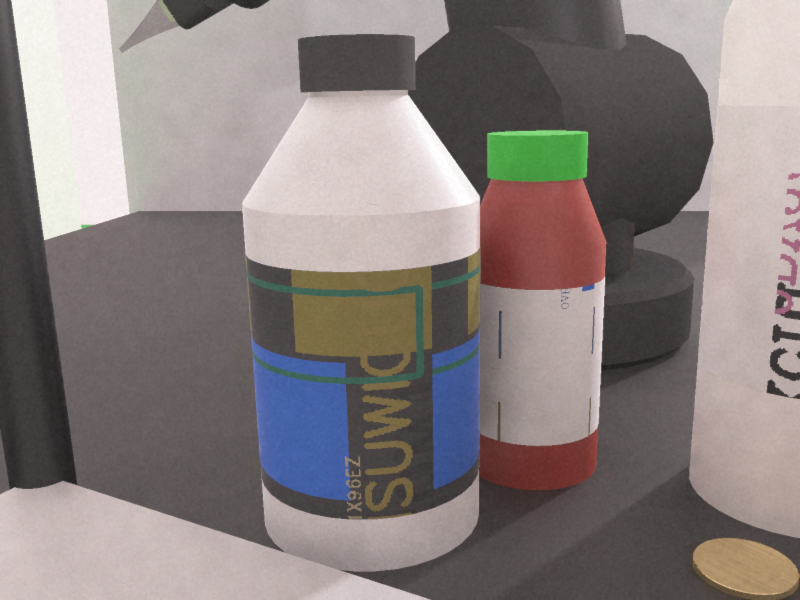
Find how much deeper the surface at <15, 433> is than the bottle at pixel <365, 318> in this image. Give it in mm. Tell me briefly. 37mm.
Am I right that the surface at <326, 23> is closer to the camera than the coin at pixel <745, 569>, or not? No.
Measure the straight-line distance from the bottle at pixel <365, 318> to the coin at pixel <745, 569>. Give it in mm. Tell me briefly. approx 115mm
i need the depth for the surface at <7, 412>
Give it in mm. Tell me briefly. Depth: 223mm.
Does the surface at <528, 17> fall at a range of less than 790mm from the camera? Yes.
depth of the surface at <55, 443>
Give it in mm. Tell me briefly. 229mm, roughly.
